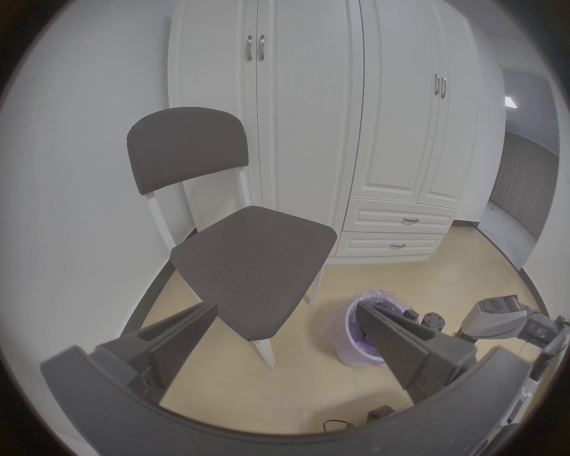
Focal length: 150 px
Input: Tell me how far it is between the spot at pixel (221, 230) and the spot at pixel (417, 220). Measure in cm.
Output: 96.9 centimeters
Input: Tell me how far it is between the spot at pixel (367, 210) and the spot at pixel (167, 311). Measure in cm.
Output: 113.6 centimeters
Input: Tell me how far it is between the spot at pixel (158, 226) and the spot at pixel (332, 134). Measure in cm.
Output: 66.1 centimeters
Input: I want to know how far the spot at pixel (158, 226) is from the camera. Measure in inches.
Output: 13.7 inches
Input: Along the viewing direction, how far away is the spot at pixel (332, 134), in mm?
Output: 527 millimeters
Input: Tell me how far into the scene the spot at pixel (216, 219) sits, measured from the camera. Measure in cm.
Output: 75.7 centimeters
